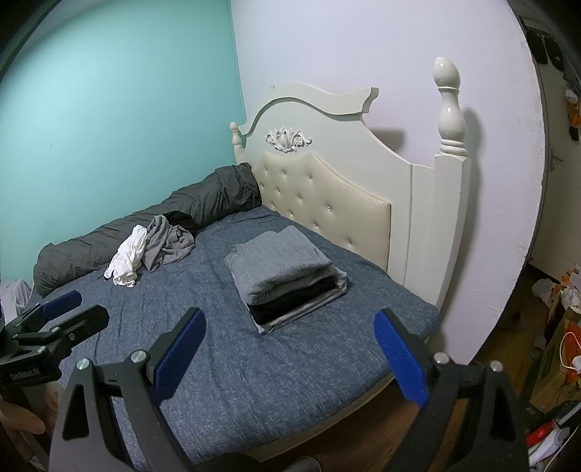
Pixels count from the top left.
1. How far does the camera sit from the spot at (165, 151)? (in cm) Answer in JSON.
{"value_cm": 117.4}
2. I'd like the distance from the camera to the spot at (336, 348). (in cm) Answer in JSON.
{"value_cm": 41.9}
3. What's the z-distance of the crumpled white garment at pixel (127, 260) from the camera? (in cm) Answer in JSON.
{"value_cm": 81.9}
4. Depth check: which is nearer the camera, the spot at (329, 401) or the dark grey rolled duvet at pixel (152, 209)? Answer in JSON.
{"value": "spot at (329, 401)"}
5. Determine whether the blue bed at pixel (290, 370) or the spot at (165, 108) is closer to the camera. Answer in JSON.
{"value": "blue bed at pixel (290, 370)"}
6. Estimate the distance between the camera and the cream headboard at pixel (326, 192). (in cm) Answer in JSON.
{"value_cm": 71.2}
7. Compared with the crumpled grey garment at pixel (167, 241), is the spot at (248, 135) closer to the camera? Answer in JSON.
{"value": false}
